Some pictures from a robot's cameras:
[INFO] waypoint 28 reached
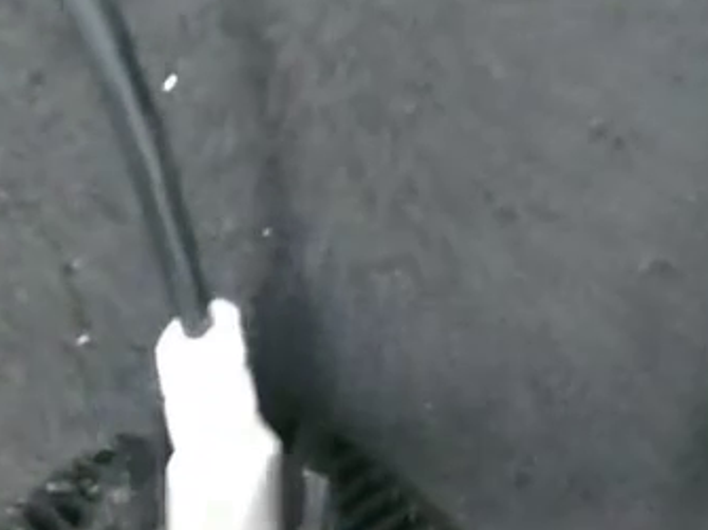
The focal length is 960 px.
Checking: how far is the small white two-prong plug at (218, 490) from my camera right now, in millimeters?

112

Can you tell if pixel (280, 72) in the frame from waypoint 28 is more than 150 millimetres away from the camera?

No.

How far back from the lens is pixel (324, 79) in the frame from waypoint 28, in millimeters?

103

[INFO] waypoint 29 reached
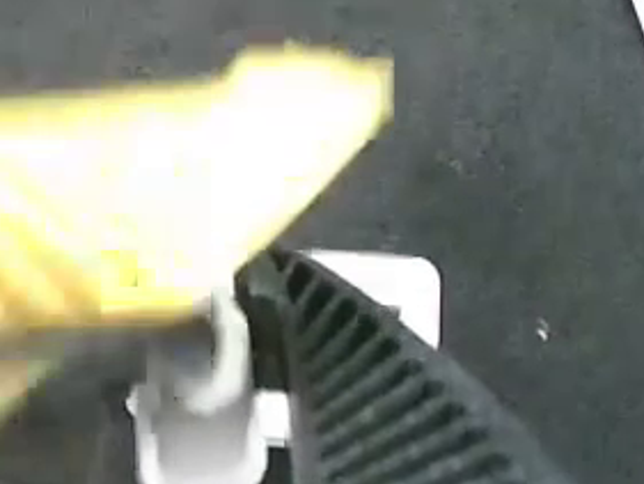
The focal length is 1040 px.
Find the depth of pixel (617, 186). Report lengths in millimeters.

193

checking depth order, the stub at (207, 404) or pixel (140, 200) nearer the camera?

pixel (140, 200)

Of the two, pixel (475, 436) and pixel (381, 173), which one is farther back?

pixel (381, 173)

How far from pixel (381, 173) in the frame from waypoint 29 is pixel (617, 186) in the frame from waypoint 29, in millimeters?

43

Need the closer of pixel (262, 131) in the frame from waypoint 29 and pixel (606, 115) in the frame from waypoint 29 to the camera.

pixel (262, 131) in the frame from waypoint 29

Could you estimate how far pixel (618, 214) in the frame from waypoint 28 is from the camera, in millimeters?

112

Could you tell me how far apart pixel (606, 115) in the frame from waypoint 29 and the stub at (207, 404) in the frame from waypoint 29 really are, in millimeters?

107

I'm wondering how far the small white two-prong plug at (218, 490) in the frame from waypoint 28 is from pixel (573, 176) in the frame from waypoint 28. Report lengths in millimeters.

53

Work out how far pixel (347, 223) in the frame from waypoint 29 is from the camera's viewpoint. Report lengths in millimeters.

191

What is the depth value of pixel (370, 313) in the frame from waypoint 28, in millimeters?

115

